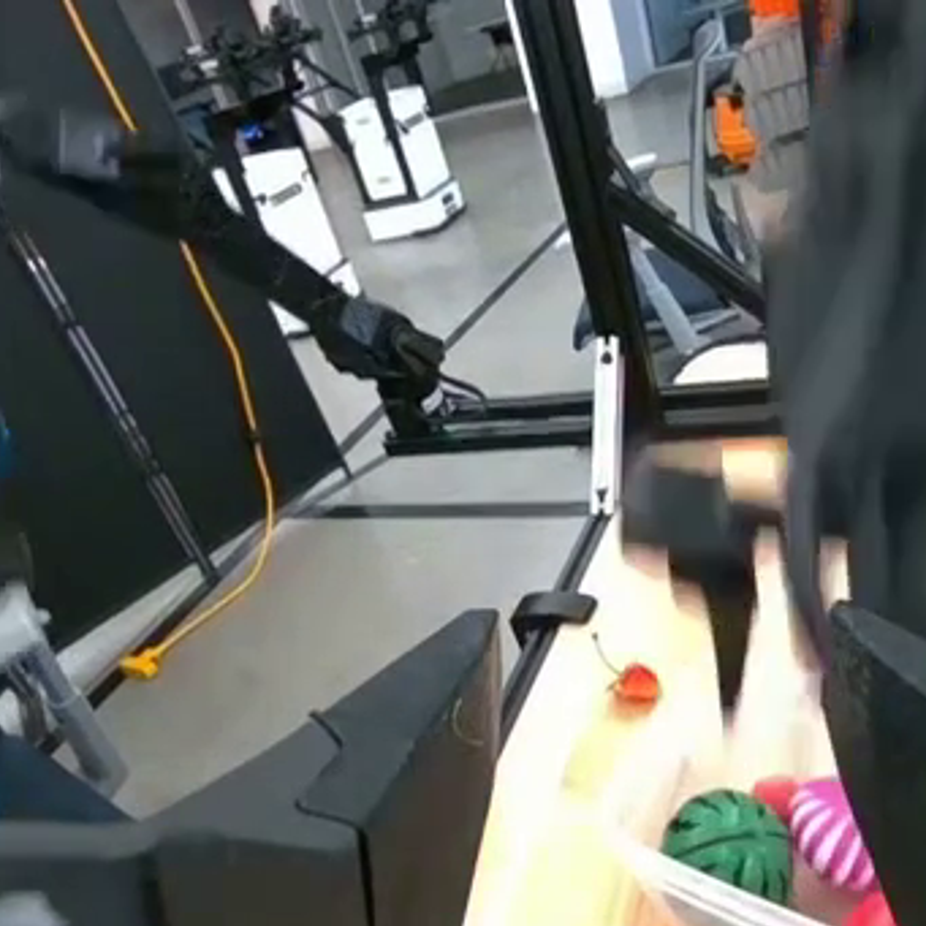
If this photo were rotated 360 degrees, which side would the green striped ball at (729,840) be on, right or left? right
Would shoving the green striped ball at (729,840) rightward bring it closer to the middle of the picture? no
